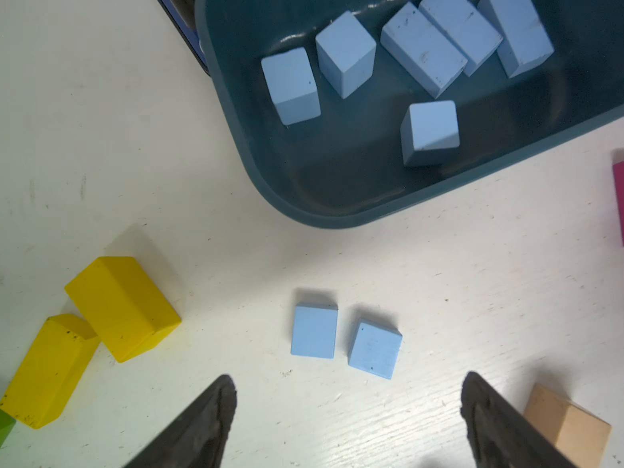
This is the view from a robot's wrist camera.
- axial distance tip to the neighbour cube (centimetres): 6.5
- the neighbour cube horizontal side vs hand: right
